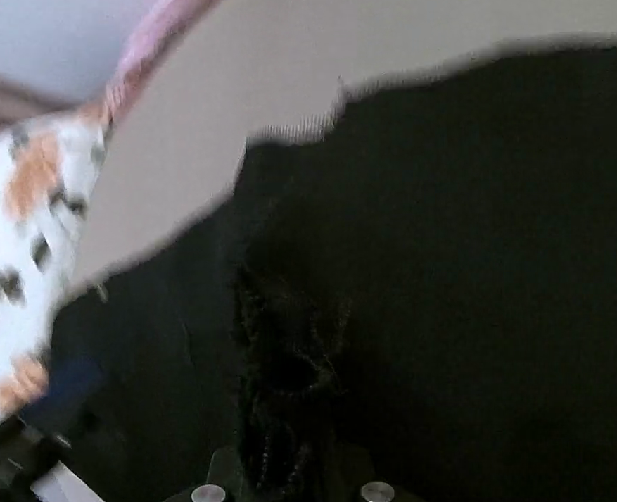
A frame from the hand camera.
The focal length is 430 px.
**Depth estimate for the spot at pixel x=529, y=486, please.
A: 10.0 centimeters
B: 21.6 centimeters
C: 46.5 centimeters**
A: 10.0 centimeters

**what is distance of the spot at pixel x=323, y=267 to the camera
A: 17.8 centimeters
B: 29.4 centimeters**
A: 17.8 centimeters

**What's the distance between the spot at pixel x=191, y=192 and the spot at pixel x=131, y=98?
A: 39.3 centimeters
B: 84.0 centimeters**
A: 39.3 centimeters

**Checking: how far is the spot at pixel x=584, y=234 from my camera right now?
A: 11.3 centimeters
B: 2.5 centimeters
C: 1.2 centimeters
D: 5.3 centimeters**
A: 11.3 centimeters

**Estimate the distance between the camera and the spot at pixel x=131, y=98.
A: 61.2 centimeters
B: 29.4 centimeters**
A: 61.2 centimeters

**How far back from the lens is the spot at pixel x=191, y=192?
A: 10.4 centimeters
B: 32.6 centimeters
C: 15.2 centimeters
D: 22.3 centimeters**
B: 32.6 centimeters

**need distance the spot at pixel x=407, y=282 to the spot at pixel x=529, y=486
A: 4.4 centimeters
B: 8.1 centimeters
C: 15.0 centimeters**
B: 8.1 centimeters

